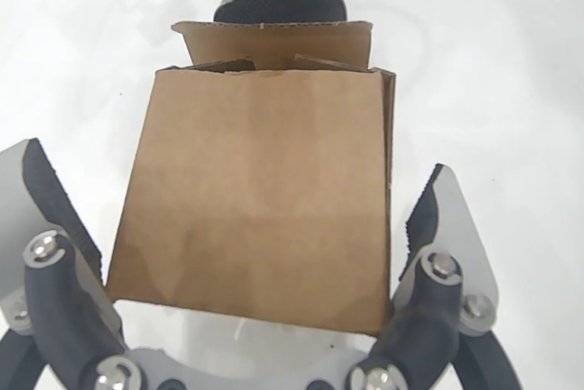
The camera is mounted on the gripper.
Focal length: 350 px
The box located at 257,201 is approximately 79 mm in width.
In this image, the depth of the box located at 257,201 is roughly 103 mm.
